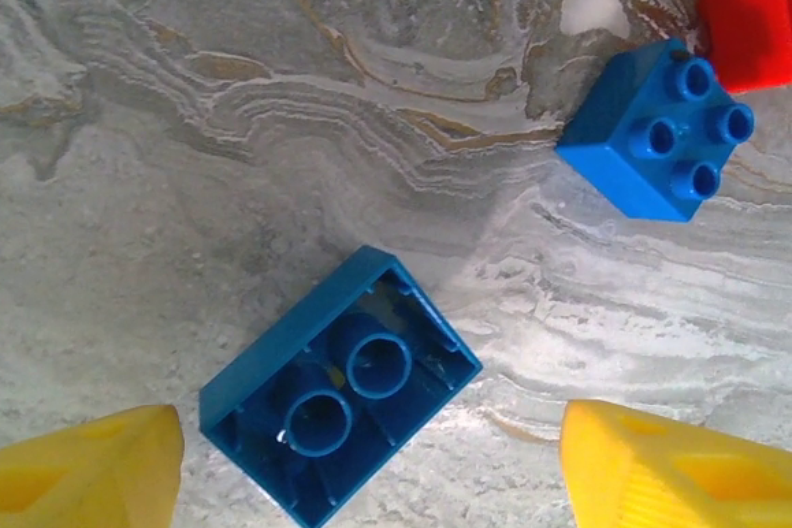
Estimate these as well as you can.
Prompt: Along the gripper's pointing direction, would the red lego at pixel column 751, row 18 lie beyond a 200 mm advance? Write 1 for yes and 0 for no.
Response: 0

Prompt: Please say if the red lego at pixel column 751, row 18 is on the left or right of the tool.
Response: Right.

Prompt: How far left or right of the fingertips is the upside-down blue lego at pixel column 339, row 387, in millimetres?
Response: 6 mm left.

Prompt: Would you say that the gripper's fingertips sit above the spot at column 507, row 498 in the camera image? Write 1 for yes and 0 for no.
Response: 1.

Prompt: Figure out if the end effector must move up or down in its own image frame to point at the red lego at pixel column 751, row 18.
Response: Up.

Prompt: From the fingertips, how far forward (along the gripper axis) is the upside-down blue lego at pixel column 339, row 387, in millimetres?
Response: Approx. 20 mm.

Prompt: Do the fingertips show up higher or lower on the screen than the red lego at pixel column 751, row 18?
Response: Lower.

